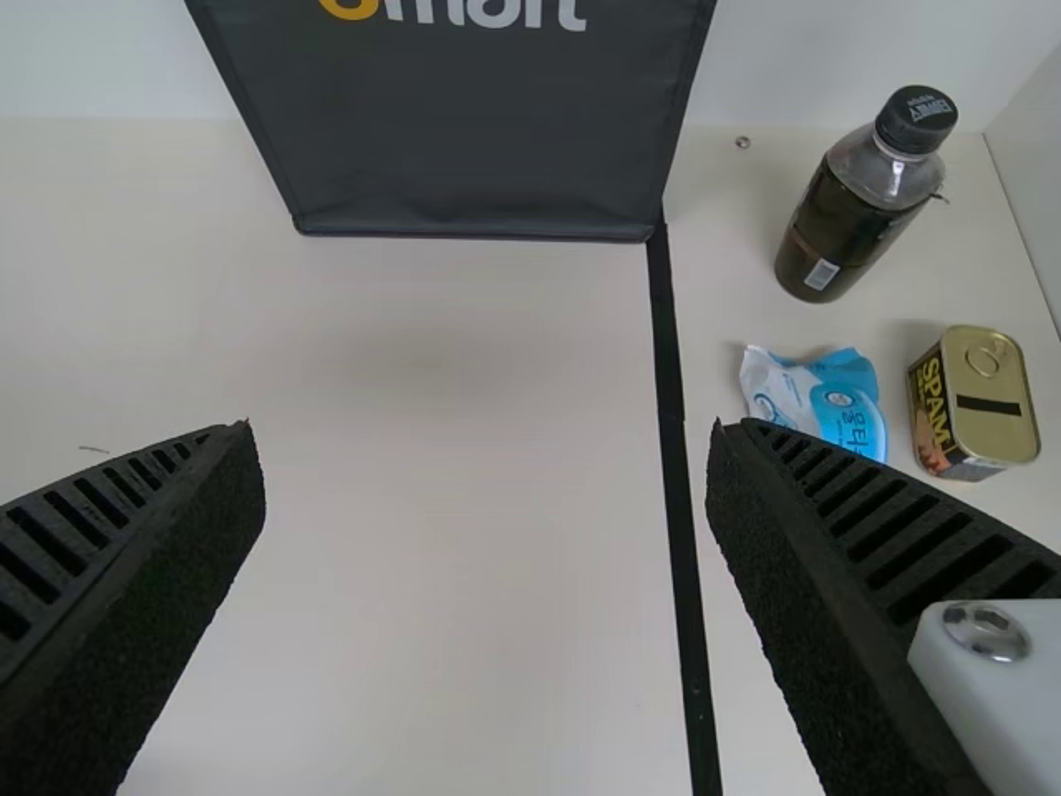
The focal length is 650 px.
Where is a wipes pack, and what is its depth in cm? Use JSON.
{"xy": [823, 398], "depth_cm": 41.3}
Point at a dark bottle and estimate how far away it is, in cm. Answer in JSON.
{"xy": [879, 174], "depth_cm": 40.1}
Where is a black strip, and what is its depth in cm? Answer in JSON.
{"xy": [702, 737], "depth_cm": 38.5}
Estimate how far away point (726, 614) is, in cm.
41.4
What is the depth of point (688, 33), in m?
0.376
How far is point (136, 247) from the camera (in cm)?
52.7
